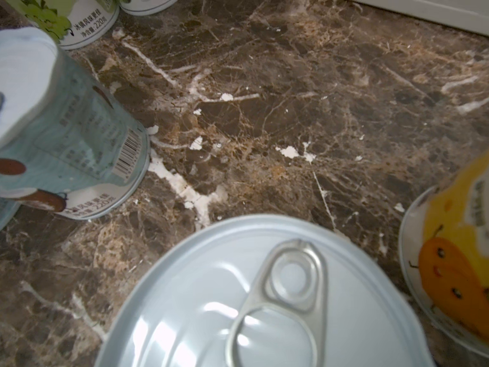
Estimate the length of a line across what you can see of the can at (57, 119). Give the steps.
True size ≈ 7.9 cm
Opposite edges: (57, 48), (57, 212)
Size in the image = 212 - 48 = 164 px
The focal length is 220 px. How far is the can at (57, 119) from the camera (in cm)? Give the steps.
Depth = focal length × true size / size in the image = 220 × 7.9 / 164 = 10.6 cm
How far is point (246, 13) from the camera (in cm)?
18.4
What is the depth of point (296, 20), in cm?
17.3
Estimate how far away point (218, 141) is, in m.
0.144
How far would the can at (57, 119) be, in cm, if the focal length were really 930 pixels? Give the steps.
Depth = focal length × true size / size in the image = 930 × 7.9 / 164 = 44.8 cm
